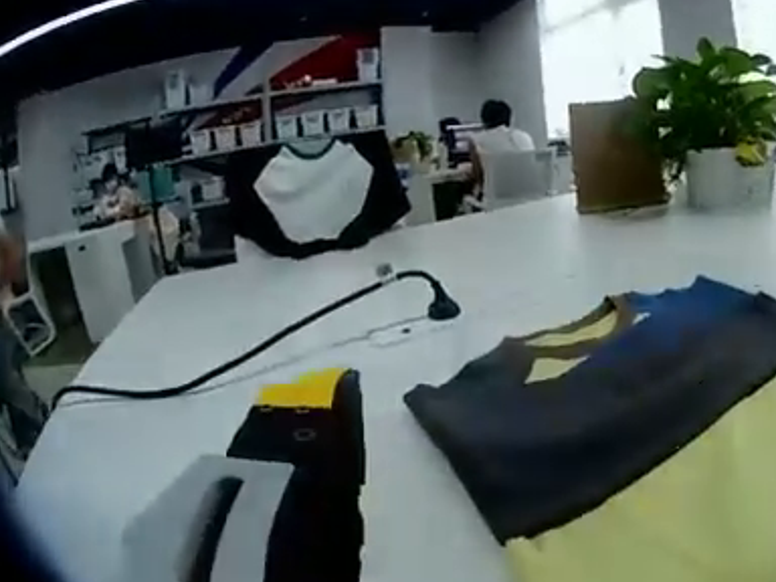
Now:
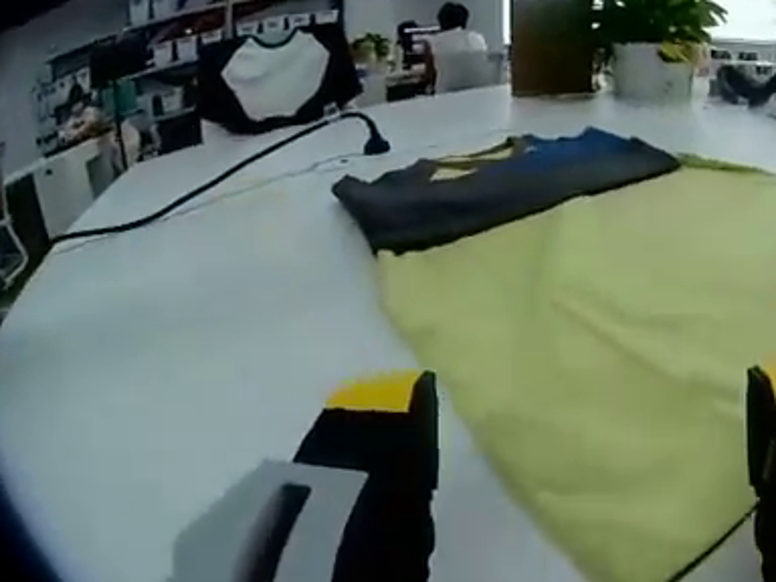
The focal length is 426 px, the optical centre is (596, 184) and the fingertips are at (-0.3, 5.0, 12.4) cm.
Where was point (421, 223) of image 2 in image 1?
[549, 488]
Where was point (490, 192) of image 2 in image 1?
[617, 413]
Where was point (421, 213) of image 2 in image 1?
[538, 463]
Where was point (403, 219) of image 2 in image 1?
[521, 479]
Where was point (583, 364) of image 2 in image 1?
out of view
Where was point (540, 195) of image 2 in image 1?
[682, 410]
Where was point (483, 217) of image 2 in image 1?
[627, 465]
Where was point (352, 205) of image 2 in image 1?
[442, 439]
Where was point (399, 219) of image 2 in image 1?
[516, 479]
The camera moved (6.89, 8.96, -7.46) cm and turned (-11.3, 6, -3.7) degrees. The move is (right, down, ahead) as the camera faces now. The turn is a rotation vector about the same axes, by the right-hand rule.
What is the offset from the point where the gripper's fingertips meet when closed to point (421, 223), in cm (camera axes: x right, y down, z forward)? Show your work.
Same point in image 1: (549, 488)
Lens distortion: too large to triangulate
Depth ≈ 28.2 cm
Right of the camera ≈ -12.4 cm
Down from the camera ≈ 2.7 cm
From the fingertips = (right, down, depth) - fingertips = (-12.4, 2.7, 28.2) - (-0.3, 5.0, 12.4) = (-12.1, -2.3, 15.8) cm
Would the fingertips close on that exact spot? no
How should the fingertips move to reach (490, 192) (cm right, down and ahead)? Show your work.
Same point in image 1: (617, 413)
Lens distortion: too large to triangulate
Depth ≈ 34.4 cm
Right of the camera ≈ -8.8 cm
Down from the camera ≈ 0.7 cm
From the fingertips = (right, down, depth) - fingertips = (-8.8, 0.7, 34.4) - (-0.3, 5.0, 12.4) = (-8.5, -4.3, 22.0) cm
Would the fingertips close on that exact spot? no
